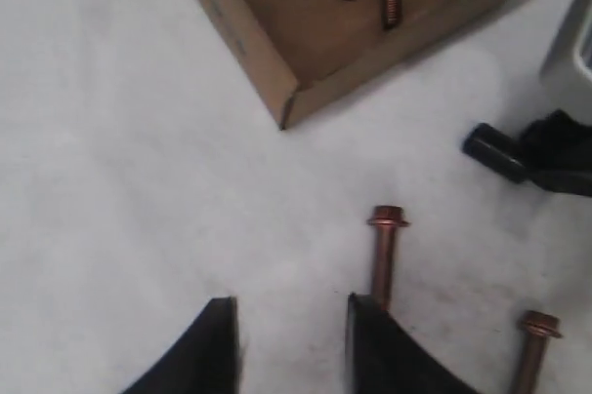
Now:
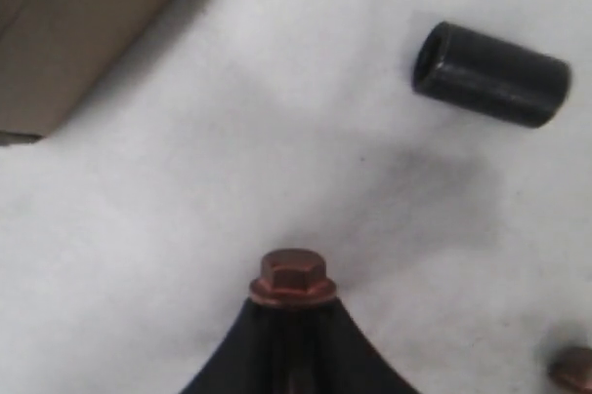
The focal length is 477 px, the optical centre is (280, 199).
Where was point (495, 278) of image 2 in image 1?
[489, 255]
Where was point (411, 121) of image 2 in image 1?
[452, 155]
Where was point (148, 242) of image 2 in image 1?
[301, 183]
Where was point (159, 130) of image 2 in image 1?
[322, 128]
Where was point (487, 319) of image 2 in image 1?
[481, 279]
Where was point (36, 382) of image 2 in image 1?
[224, 244]
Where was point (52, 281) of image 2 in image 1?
[248, 191]
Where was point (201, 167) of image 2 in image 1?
[338, 152]
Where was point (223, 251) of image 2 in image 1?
[339, 198]
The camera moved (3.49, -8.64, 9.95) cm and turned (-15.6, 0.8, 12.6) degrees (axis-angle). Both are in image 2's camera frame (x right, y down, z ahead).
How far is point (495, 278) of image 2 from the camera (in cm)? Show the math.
Match in image 1: (489, 255)
Lens distortion: small
Without the rotation = (489, 255) rotated by (15.6, -0.8, -12.6) degrees = (478, 78)
Parallax in y = 78 - 278 = -200 px
Pixels from centre = 78 - 199 = -121 px
Depth = (focal length · move down - pixels from centre · move ahead) / parallax = (477 · (-8.64) - (-121) · 9.95) / (-200) = (-4121.28 - (-1203.95)) / (-200) = -2917.33 / (-200) = 14.6 cm
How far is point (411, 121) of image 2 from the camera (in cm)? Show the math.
Match in image 1: (452, 155)
Lens distortion: small
Without the rotation = (452, 155) rotated by (15.6, -0.8, -12.6) degrees = (428, -21)
Parallax in y = -21 - 121 = -142 px
Pixels from centre = -21 - 199 = -220 px
Depth = (focal length · move down - pixels from centre · move ahead) / parallax = (477 · (-8.64) - (-220) · 9.95) / (-142) = (-4121.28 - (-2189)) / (-142) = -1932.28 / (-142) = 13.6 cm
